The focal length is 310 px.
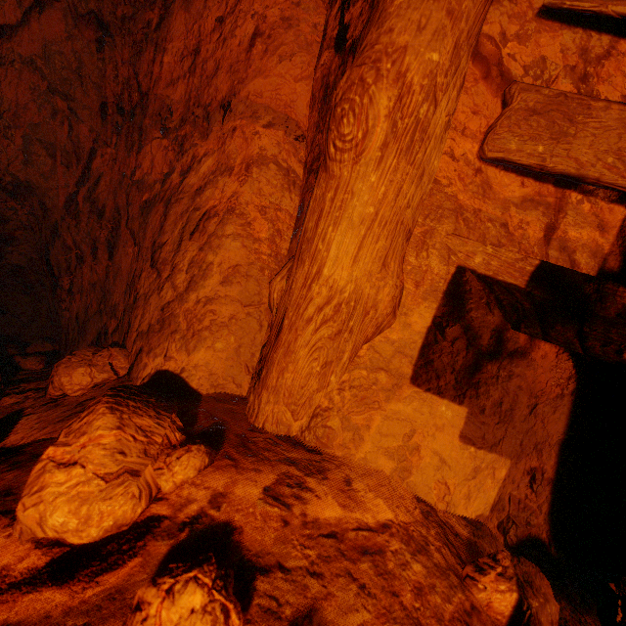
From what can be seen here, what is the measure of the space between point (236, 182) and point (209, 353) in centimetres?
79

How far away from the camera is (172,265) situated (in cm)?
150

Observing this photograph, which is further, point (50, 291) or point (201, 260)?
point (50, 291)

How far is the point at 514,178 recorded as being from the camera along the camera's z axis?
1.17 m

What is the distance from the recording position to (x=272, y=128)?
4.81 feet

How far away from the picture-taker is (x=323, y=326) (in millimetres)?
960

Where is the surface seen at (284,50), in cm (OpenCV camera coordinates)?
(-13, -122, 146)

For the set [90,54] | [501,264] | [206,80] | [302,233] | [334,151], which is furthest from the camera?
[90,54]

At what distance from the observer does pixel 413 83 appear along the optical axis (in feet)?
2.65

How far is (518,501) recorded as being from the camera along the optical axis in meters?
1.22

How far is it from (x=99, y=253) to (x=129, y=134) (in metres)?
0.83

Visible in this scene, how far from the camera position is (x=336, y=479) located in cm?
90

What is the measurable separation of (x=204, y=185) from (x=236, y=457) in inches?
51.6

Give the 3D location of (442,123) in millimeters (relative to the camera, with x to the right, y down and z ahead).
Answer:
(380, -555, 918)

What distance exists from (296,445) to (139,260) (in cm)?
141

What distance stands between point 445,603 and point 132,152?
8.43 feet

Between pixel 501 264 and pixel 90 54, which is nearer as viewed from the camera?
pixel 501 264

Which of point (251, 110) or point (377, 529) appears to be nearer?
point (377, 529)

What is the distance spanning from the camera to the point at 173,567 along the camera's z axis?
55cm

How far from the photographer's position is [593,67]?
3.63ft

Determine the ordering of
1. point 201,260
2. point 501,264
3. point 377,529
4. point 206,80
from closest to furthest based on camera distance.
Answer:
point 377,529 < point 501,264 < point 201,260 < point 206,80

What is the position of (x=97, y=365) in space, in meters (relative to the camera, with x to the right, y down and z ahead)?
(-1.00, 0.24, 1.45)

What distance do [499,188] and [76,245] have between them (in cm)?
274
